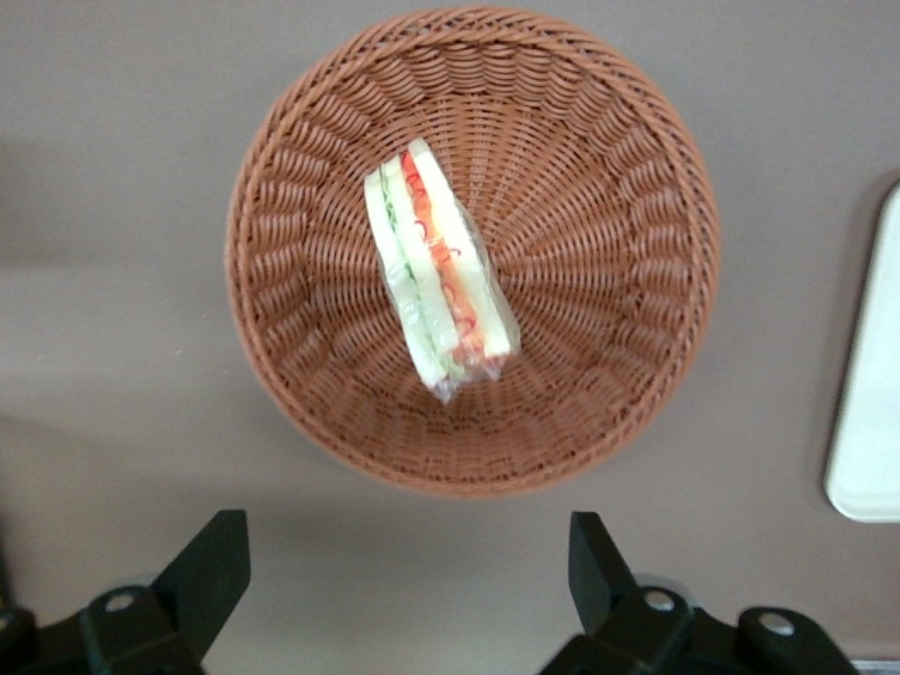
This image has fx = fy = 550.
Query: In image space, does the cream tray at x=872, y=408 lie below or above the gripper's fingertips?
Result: above
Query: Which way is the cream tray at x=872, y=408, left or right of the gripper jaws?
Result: right
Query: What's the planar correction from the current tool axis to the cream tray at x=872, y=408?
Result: 324 millimeters right and 34 millimeters down
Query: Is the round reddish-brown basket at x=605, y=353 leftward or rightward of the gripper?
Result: right
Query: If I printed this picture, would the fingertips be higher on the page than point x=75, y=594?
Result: yes
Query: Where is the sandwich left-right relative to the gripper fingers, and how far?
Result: 5 millimeters right
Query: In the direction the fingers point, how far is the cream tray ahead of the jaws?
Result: 234 millimeters
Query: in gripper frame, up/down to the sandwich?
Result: 68 millimeters up
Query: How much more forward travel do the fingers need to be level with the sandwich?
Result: 126 millimeters
